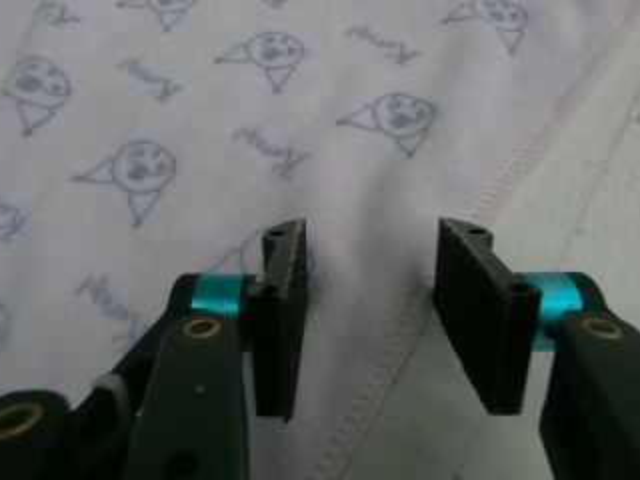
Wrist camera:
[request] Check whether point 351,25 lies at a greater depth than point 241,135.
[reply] Yes.
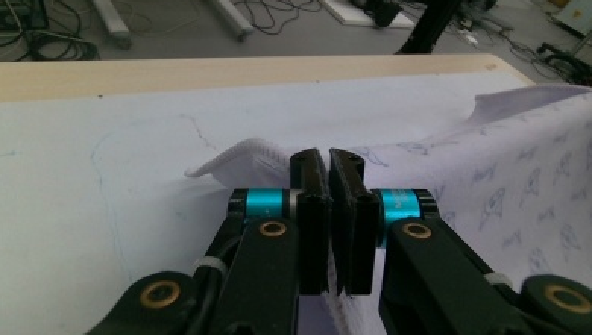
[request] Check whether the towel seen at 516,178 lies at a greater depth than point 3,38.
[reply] No.
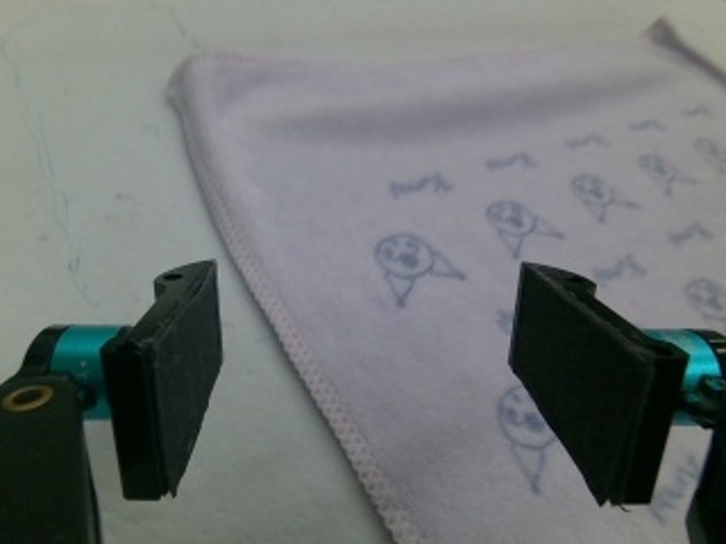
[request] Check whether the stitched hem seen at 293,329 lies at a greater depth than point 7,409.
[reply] Yes.
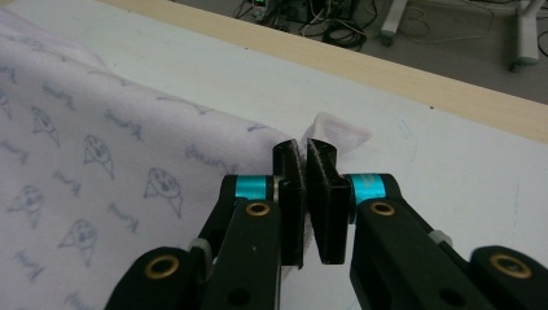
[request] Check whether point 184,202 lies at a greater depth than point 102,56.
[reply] No.
